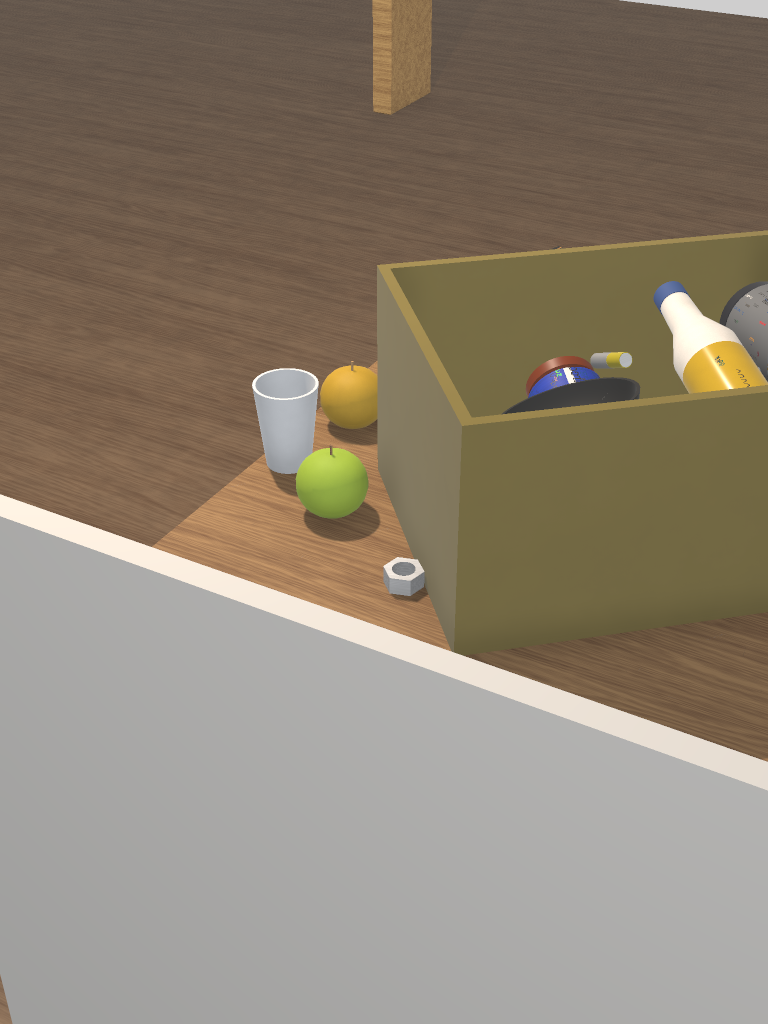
Q1. What distance is the nut seen at <403, 576> from the camera at?
A1. 1.169 m.

Q2. In this picture, how far from the camera is the battery seen at <611, 360>?
A2. 1.204 m.

Q3. Is the distance from the camera to point <683, 566> smaller than the distance from the camera to the cup seen at <286, 416>?
A3. Yes.

Q4. Depth to point <714, 516>, please.
A4. 1.082 m.

